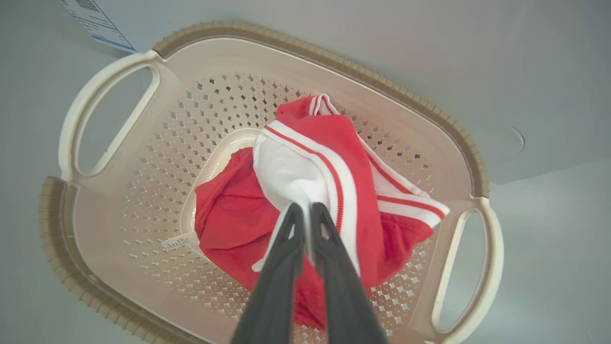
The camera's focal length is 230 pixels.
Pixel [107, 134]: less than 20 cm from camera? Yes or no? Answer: no
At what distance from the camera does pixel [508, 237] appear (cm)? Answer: around 41.0 cm
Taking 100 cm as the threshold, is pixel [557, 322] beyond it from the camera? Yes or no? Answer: no
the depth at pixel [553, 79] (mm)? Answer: around 186 mm
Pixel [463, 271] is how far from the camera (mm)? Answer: around 382 mm
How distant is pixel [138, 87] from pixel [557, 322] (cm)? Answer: around 82.7 cm
